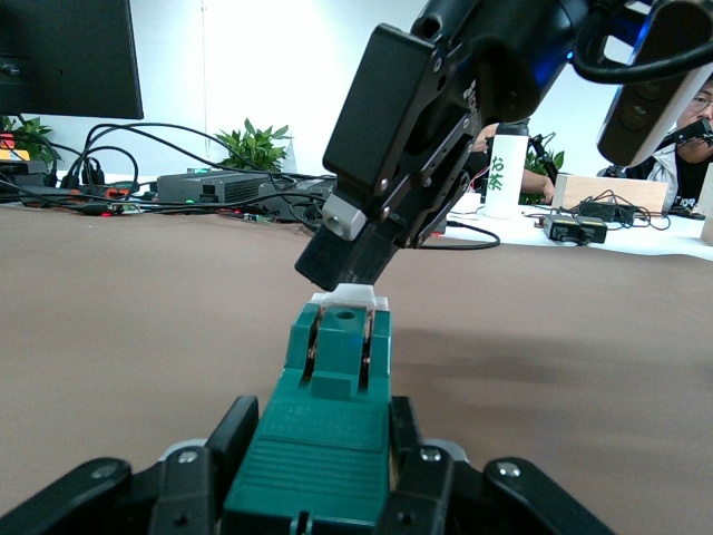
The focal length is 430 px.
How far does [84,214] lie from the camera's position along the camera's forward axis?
2.073 feet

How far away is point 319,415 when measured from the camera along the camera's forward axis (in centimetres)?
14.5

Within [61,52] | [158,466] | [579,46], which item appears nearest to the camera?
[158,466]

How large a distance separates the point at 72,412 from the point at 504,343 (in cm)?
24.5

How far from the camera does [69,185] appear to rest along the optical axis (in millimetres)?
739

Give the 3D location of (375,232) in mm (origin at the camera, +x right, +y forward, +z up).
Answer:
(9, 237, 22)

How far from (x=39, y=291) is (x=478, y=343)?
32.8 centimetres

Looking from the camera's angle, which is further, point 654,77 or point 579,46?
point 579,46

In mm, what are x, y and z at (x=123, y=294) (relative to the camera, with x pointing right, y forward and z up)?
(-182, 331, -17)

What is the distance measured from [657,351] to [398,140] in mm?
249

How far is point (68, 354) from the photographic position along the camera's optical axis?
238 millimetres

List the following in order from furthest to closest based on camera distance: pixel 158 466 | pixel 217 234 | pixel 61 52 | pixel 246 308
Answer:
pixel 61 52 → pixel 217 234 → pixel 246 308 → pixel 158 466

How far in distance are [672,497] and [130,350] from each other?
0.27 m

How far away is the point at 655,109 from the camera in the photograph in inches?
7.49

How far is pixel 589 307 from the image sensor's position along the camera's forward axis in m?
0.38

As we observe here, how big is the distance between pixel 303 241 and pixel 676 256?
0.53 meters

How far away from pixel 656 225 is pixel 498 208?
374 millimetres

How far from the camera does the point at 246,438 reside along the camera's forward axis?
141 mm

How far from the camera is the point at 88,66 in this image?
750 millimetres

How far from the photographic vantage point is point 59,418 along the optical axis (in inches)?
7.32

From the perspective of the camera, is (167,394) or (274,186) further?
(274,186)

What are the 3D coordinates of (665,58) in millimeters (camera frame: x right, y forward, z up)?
(112, 157, 79)

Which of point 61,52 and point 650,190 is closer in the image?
point 61,52
